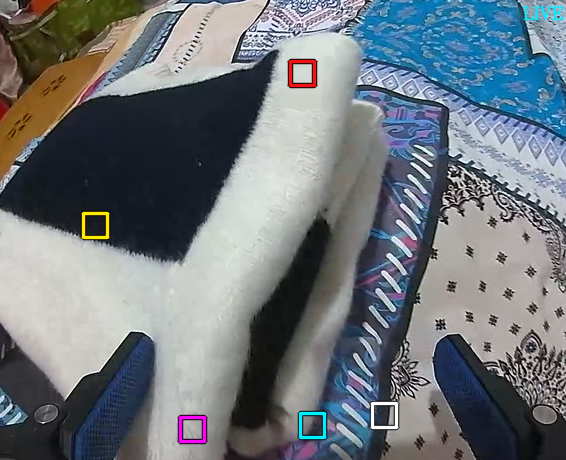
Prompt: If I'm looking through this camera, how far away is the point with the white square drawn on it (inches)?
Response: 5.7

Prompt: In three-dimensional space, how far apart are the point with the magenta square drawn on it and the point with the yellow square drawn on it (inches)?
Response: 3.6

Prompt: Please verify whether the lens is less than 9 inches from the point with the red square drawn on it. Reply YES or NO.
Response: YES

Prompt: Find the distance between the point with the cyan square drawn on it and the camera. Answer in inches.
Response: 5.4

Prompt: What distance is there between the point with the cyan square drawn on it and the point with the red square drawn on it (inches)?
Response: 5.6

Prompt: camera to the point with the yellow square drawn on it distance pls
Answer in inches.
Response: 5.5

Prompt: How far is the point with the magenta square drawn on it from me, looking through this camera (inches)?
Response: 3.7

